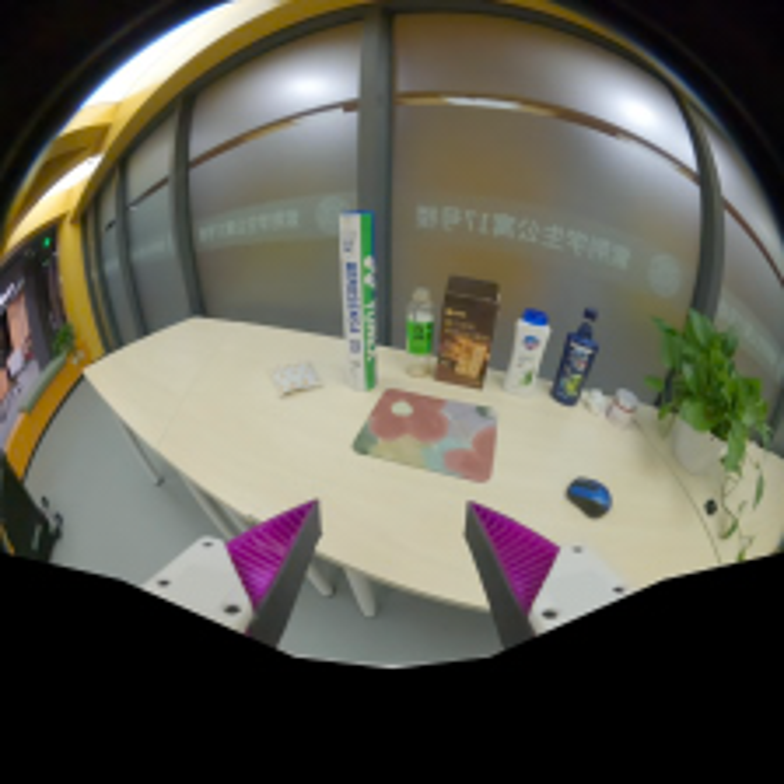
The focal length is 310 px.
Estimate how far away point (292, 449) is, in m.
0.546
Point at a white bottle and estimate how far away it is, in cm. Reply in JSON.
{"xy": [533, 334], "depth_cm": 59.8}
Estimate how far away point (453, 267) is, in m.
0.779
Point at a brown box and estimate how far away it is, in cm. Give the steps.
Pixel: (470, 313)
Edge pixels: (443, 327), (491, 336)
Span in pixels = sqrt((491 - 443)**2 + (336 - 327)**2) = 49 px
Actual span ~ 10.6 cm
Distance = focal length * actual span / span in pixels = 310 * 10.6 / 49 = 67.1 cm
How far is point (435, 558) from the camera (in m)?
0.379
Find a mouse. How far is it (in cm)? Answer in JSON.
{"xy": [593, 495], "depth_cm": 41.1}
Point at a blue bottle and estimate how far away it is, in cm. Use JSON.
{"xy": [582, 348], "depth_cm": 56.9}
